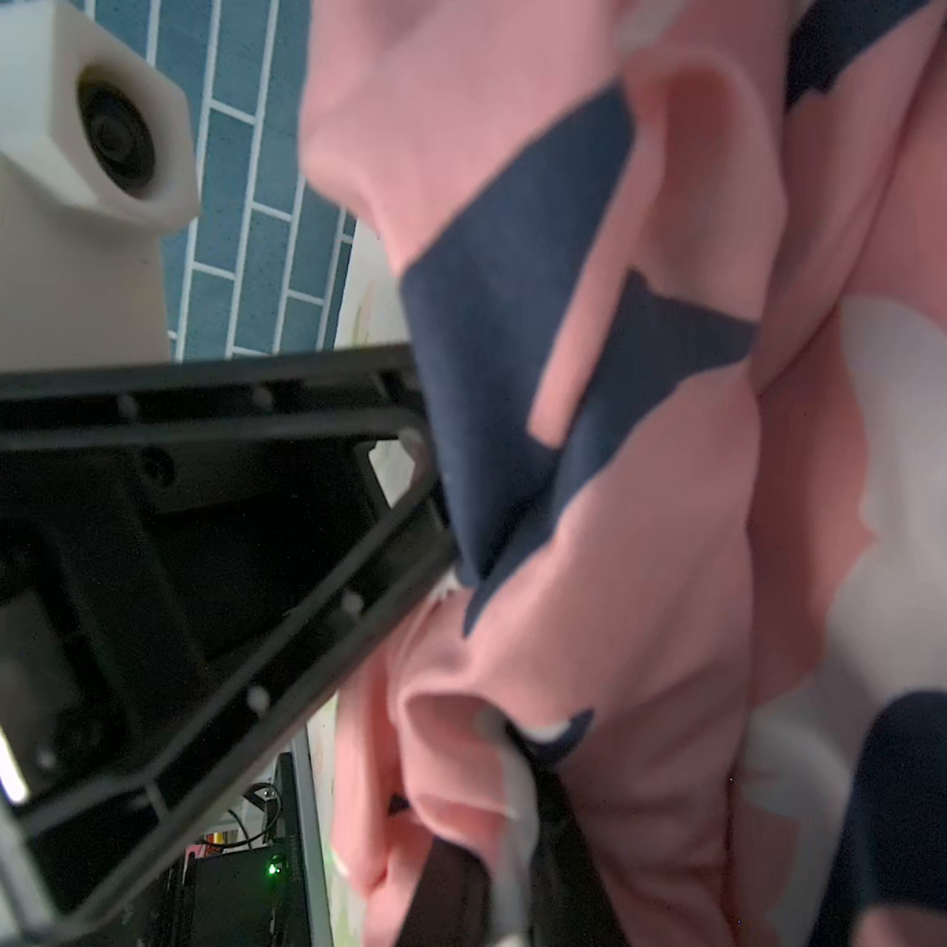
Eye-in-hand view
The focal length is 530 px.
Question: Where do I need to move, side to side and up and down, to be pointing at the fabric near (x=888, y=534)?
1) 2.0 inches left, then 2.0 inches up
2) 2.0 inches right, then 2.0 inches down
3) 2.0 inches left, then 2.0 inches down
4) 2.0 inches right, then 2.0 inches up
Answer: 4

